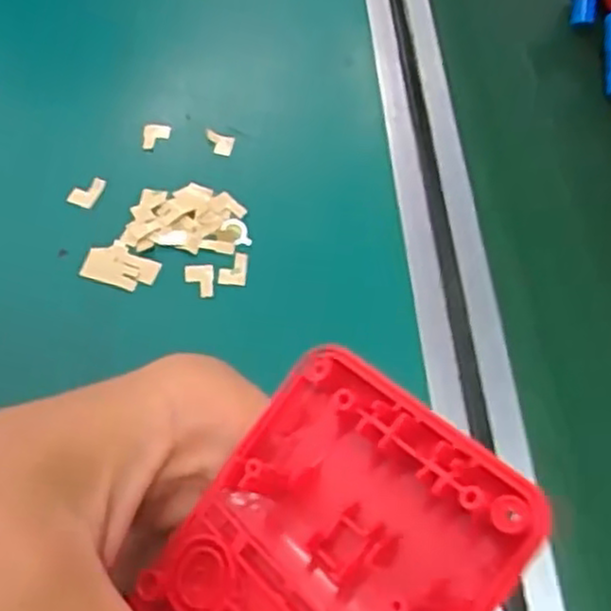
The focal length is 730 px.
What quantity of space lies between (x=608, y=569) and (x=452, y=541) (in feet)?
1.667

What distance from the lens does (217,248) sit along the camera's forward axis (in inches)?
14.12

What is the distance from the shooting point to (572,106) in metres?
0.450

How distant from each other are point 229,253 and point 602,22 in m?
0.273

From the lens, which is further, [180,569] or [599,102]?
[599,102]

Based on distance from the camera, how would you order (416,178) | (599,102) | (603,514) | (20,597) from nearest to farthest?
(20,597)
(599,102)
(603,514)
(416,178)

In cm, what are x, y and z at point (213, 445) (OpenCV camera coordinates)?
(-2.0, 3.0, 15.4)

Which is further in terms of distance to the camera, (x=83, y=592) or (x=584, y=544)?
(x=584, y=544)

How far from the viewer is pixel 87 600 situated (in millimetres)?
126

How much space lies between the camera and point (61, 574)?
0.413 ft

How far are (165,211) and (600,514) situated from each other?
0.425 meters

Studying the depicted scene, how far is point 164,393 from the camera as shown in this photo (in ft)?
0.521

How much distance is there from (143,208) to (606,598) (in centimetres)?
46.0

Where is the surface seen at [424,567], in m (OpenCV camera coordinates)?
(0.022, 0.048, 0.130)

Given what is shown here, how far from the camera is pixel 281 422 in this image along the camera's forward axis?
15.3 cm

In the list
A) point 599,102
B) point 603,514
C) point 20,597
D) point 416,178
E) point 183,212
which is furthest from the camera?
point 416,178

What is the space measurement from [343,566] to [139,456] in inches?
1.86

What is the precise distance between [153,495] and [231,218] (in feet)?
0.731

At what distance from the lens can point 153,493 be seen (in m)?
0.161

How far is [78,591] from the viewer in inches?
4.96

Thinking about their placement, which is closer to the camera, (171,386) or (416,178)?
(171,386)

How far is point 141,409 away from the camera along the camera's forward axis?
0.156m

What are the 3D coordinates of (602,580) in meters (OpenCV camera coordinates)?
(0.233, 0.216, 0.561)
